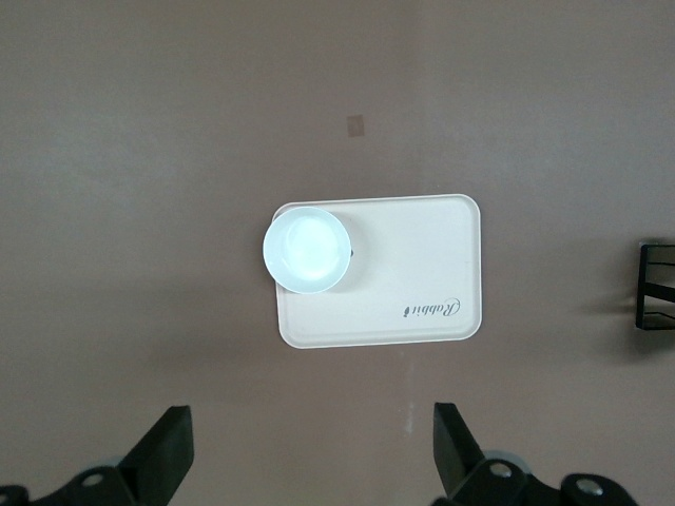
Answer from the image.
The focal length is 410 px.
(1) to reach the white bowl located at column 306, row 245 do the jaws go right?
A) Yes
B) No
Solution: B
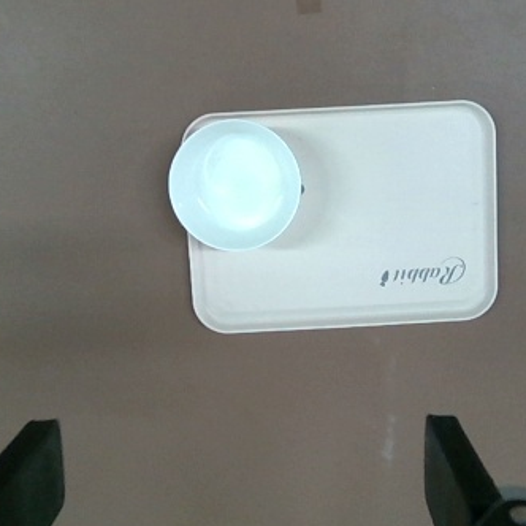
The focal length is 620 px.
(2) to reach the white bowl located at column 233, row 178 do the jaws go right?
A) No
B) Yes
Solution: A
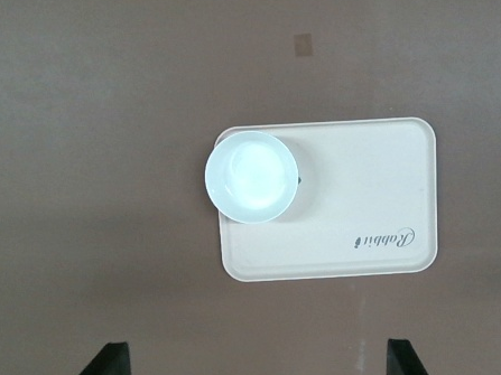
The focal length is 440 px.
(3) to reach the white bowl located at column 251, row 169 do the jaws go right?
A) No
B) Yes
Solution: A
